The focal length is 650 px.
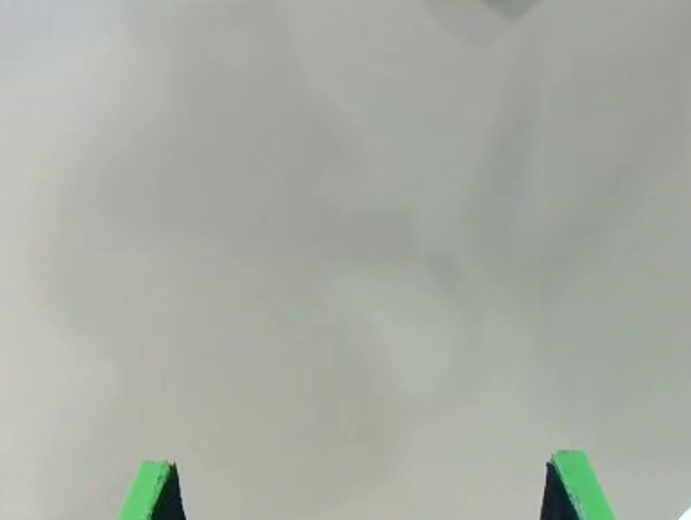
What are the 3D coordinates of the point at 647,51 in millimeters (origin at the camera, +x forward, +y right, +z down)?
(316, 163, -115)

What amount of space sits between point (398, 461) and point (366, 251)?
10.9 centimetres

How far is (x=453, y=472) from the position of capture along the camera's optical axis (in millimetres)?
321

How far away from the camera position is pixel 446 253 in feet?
1.056

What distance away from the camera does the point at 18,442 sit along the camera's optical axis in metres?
0.335

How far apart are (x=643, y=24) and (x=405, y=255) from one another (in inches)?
7.29

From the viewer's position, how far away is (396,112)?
0.324 meters

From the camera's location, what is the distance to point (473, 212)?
0.321 meters

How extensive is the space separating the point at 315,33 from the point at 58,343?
217 mm

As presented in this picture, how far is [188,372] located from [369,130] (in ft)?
0.509

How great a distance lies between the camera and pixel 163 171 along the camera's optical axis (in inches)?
13.02

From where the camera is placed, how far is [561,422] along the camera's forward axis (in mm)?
318

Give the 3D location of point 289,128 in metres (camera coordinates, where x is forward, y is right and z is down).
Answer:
(0.327, -0.029, -0.067)

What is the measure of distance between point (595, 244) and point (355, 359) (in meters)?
0.137

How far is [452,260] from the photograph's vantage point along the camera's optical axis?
1.056 feet

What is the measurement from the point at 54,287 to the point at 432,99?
226mm

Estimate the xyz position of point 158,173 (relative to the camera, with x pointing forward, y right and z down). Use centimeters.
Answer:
(33.1, -9.8, -4.6)

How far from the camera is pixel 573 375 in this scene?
318mm
